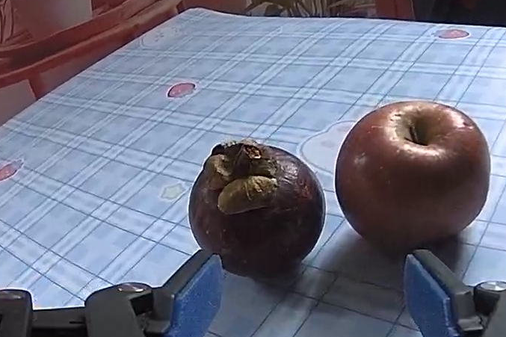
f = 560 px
Question: the apple at (415,165) how wide
A. 2.1 cm
B. 3.7 cm
C. 6.5 cm
Answer: C

